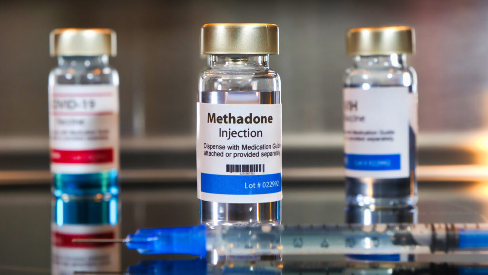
width of the methadone vial @ (239, 126) ... 0.9 inches
the gold aluminum seal @ (239, 38) overall length ... 0.8 inches
bigger object the methadone vial @ (239, 126) | the syringe needle @ (98, 240) ... The methadone vial
depth at the white label @ (238, 153) ... 9.9 inches
the gold aluminum seal @ (239, 38) depth ... 9.7 inches
